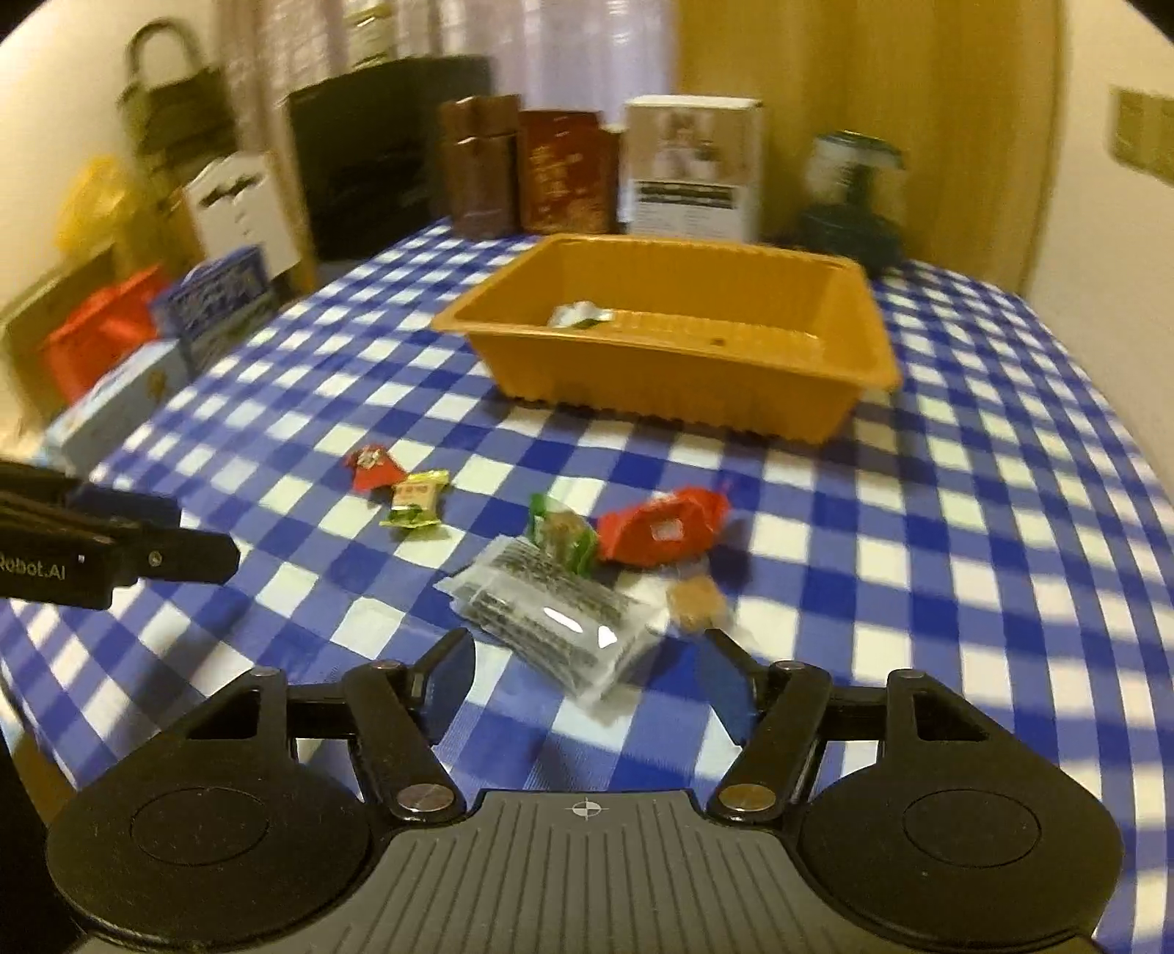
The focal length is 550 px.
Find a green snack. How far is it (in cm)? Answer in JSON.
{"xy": [556, 528], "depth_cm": 24.6}
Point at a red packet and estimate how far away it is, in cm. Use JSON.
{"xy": [670, 528], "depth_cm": 23.7}
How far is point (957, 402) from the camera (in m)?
0.35
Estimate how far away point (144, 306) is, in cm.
85.1
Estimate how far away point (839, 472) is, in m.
0.30
